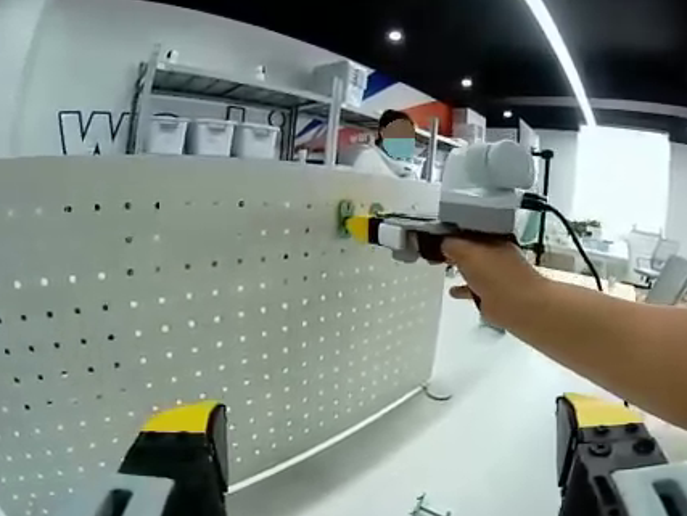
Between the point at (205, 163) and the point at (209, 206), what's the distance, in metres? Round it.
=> Looks like 0.04 metres.
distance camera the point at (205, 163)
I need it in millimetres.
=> Estimated at 260 millimetres.
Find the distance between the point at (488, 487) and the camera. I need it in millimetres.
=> 337 millimetres.
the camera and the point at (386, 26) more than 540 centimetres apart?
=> No
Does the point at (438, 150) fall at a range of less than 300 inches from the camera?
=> Yes
